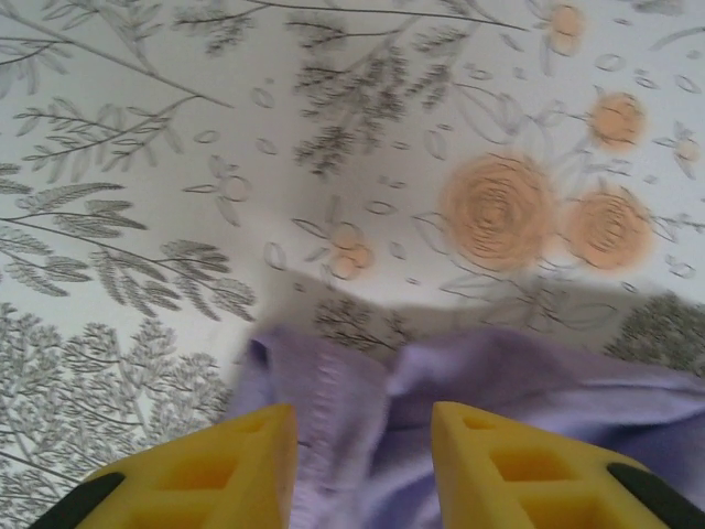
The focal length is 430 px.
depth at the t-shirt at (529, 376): 4.9 inches.
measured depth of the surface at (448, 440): 3.1 inches.
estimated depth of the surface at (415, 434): 4.9 inches.
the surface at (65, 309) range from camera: 4.9 inches.
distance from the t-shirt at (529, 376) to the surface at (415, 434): 1.5 inches.
